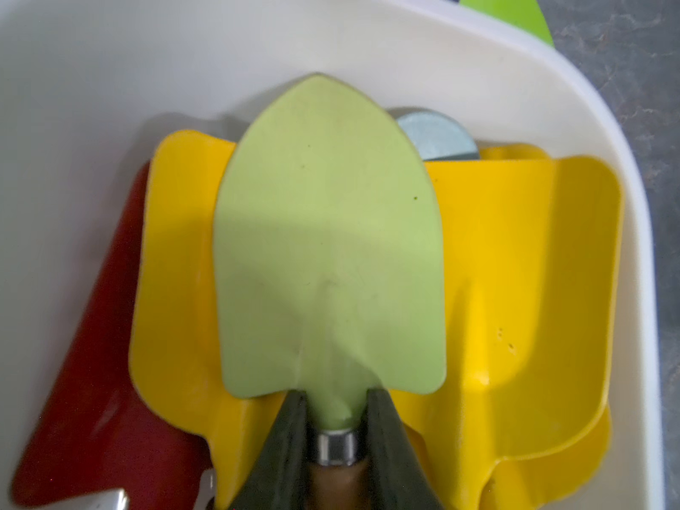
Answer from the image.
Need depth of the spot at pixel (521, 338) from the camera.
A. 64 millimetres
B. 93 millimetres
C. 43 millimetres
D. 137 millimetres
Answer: B
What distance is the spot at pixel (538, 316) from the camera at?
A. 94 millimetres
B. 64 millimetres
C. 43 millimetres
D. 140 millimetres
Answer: A
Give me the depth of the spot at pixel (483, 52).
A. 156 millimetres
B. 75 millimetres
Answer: B
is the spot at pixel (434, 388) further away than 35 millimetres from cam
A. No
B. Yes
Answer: B
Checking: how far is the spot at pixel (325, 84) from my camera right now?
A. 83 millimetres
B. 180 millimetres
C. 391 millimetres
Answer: A
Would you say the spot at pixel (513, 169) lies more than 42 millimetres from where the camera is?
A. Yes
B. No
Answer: A
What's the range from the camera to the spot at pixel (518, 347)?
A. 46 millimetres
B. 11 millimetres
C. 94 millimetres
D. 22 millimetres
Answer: C
